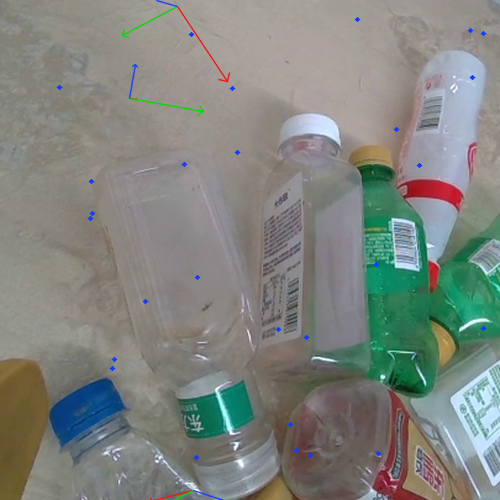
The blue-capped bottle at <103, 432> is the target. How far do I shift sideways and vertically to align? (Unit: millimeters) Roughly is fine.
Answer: 76 millimeters left, 108 millimeters down
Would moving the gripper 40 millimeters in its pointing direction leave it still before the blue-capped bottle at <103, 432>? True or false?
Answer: True
